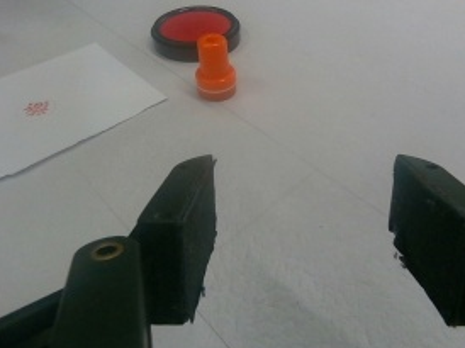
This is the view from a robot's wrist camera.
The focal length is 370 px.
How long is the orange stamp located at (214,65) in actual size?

About 4.1 cm.

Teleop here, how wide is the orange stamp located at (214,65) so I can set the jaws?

About 2.2 cm.

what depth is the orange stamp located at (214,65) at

About 22.7 cm.

